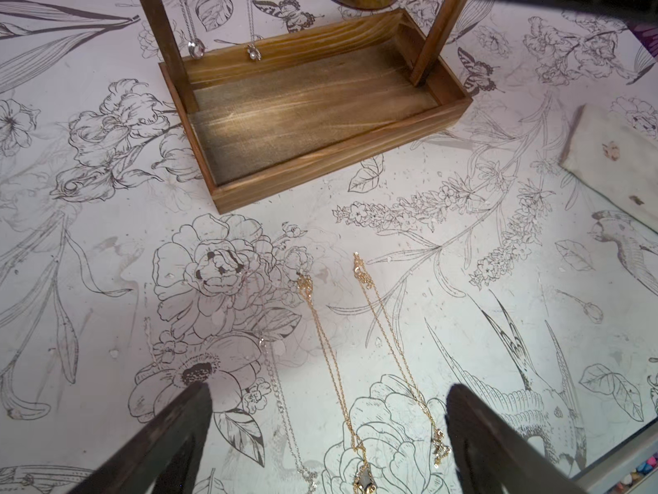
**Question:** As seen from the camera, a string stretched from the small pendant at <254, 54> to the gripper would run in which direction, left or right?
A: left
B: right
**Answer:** B

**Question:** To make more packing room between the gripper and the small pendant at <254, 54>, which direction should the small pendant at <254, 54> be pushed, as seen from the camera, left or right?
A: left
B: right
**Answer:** A

